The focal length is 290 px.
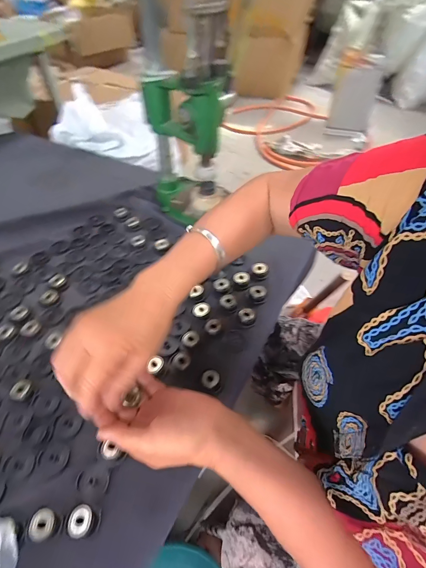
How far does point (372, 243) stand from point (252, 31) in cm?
253.0

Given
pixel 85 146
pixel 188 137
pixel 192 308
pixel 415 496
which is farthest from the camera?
pixel 85 146

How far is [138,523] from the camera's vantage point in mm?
274

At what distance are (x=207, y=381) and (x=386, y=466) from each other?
199 mm

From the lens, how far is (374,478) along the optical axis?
0.222m

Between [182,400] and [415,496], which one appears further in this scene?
[182,400]

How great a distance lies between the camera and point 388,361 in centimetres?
22.4

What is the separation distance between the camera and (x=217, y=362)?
15.24 inches

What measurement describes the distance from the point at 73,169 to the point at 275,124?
1779mm

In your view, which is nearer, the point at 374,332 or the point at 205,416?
the point at 374,332

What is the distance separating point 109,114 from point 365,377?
3.008ft

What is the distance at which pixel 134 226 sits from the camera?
574mm

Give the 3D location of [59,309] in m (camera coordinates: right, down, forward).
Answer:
(-0.235, 0.041, 0.438)

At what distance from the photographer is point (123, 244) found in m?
0.544

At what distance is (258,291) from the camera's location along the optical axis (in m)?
0.456

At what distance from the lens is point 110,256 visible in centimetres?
52.1

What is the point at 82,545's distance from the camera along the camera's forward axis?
0.833ft

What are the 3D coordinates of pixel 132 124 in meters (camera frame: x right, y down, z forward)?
(-0.233, -0.448, 0.878)

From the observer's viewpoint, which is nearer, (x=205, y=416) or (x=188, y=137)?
(x=205, y=416)

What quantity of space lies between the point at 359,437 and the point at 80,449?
0.950 ft

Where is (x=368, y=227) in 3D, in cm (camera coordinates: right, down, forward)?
(13.1, -4.6, 26.1)

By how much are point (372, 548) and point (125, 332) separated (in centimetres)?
26.0

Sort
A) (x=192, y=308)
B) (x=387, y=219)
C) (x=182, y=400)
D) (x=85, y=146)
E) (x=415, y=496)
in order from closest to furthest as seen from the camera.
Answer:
(x=415, y=496) → (x=387, y=219) → (x=182, y=400) → (x=192, y=308) → (x=85, y=146)
